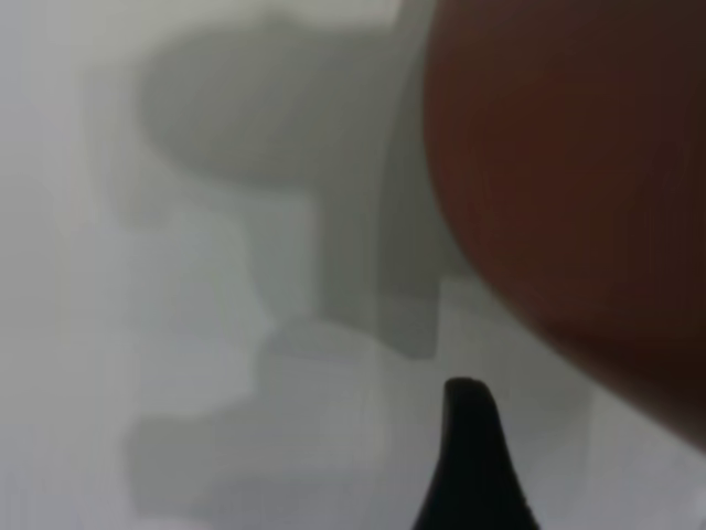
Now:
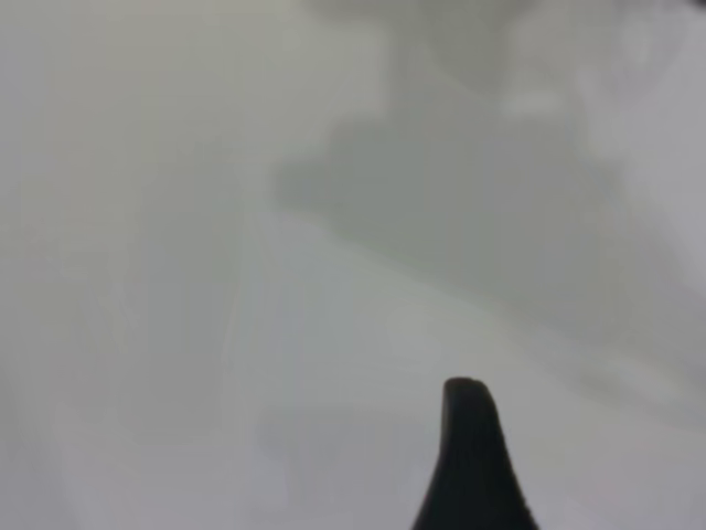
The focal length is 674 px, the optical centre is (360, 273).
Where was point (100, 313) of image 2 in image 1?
out of view
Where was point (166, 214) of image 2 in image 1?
out of view
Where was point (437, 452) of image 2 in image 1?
on the gripper
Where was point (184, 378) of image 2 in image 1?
out of view
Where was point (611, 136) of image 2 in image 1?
out of view
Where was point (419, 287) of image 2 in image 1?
hidden
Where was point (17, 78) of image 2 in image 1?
out of view
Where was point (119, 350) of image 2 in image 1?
out of view
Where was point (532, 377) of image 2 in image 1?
out of view
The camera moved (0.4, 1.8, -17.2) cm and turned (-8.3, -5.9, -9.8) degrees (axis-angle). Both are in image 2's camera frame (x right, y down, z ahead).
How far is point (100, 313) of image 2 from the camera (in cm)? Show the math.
Match in image 1: out of view, so can't triangulate
Depth ≈ 34.6 cm
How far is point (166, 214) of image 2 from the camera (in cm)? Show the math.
Match in image 1: out of view, so can't triangulate
Depth ≈ 32.0 cm
